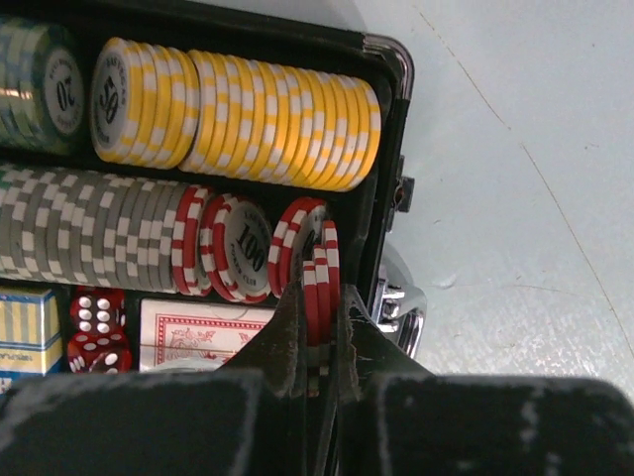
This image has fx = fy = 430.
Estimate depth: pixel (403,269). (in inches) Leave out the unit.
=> 7.8
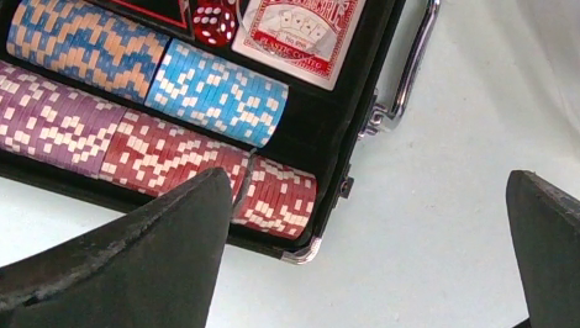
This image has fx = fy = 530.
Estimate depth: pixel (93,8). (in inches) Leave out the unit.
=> 11.0
